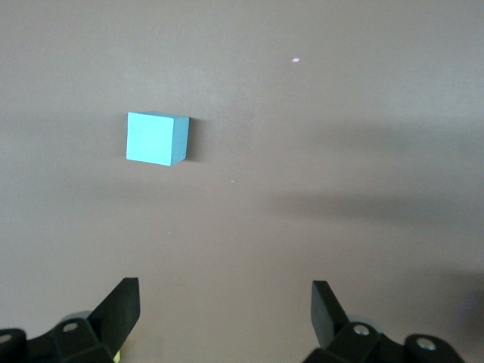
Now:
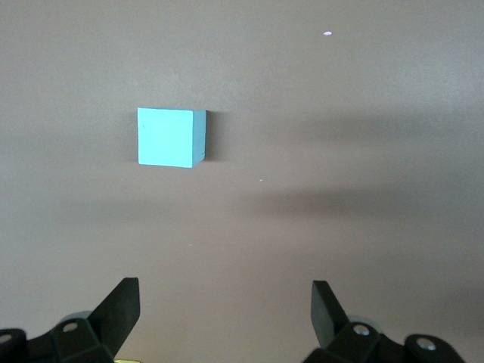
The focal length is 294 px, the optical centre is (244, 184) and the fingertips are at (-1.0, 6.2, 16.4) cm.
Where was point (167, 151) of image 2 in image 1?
[150, 150]
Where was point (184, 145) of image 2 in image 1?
[165, 147]
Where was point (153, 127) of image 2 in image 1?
[140, 129]
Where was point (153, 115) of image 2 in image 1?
[141, 119]
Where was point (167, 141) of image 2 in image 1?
[151, 142]
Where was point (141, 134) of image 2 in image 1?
[130, 135]
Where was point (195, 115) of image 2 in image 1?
[178, 121]
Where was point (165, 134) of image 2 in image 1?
[150, 136]
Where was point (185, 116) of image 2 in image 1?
[167, 123]
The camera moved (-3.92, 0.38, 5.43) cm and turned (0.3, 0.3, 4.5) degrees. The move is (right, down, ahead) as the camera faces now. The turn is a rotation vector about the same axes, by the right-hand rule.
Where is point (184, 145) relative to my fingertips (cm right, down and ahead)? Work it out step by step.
Match in image 1: (165, 147)
Lens distortion: small
Without the rotation = (165, 147) rotated by (-0.3, -0.3, -4.5) degrees = (161, 155)
Shift in x = 161 - 184 = -23 px
Pixels from centre = 161 - 244 = -83 px
Depth = (focal length * move right - pixels from centre * move ahead) / shift = (294 * (-3.92) - (-83) * 5.43) / (-23) = (-1152.48 - (-450.69)) / (-23) = -701.79 / (-23) = 30.5 cm
Right of the camera = (x - centre x) * depth / focal length = (184 - 244) * 30.5 / 294 = -6.2 cm
Down from the camera = (y - centre y) * depth / focal length = (145 - 184) * 30.5 / 294 = -4.0 cm
From the fingertips = (right, down, depth) - fingertips = (-6.2, -4.0, 30.5) - (-1.0, 6.2, 16.4) = (-5.2, -10.2, 14.1) cm
Would the fingertips close on that exact spot? no
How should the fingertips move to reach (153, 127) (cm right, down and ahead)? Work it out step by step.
Match in image 1: (140, 129)
Lens distortion: small
Without the rotation = (140, 129) rotated by (-0.3, -0.3, -4.5) degrees = (134, 139)
Shift in x = 134 - 153 = -19 px
Pixels from centre = 134 - 244 = -110 px
Depth = (focal length * move right - pixels from centre * move ahead) / shift = (294 * (-3.92) - (-110) * 5.43) / (-19) = (-1152.48 - (-597.3)) / (-19) = -555.18 / (-19) = 29.2 cm
Right of the camera = (x - centre x) * depth / focal length = (153 - 244) * 29.2 / 294 = -9.0 cm
Down from the camera = (y - centre y) * depth / focal length = (127 - 184) * 29.2 / 294 = -5.7 cm
From the fingertips = (right, down, depth) - fingertips = (-9.0, -5.7, 29.2) - (-1.0, 6.2, 16.4) = (-8.0, -11.9, 12.8) cm
Would the fingertips close on that exact spot? no
